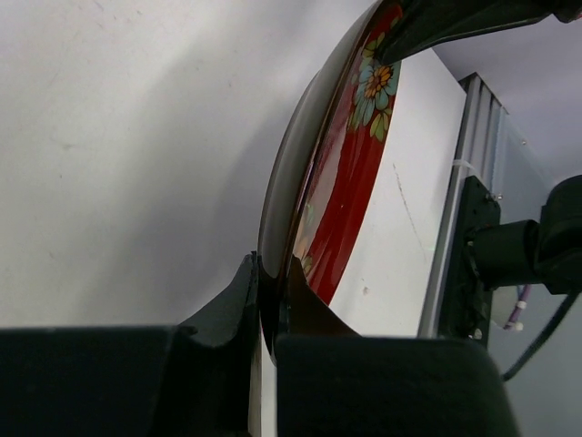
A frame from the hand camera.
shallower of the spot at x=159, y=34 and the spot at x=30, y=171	The spot at x=30, y=171.
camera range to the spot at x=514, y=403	0.381 m.
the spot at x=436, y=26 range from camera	0.155 m.
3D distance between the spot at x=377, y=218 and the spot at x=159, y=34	0.220 m.
